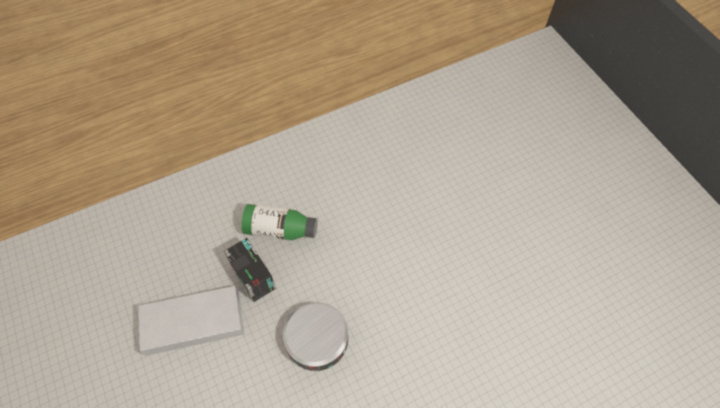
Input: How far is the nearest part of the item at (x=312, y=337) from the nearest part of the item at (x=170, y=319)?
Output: 2.2 in.
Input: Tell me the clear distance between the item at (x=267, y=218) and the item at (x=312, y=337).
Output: 4.0 in.
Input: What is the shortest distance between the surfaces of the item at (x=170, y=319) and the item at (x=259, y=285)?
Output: 0.4 in.
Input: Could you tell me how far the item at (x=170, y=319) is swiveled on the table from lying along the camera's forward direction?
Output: 77°.
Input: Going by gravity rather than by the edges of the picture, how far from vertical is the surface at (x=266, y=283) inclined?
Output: 1°.
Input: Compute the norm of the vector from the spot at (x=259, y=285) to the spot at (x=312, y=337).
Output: 4.0 in.
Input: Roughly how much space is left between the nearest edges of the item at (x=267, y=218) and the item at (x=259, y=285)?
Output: 0.8 in.
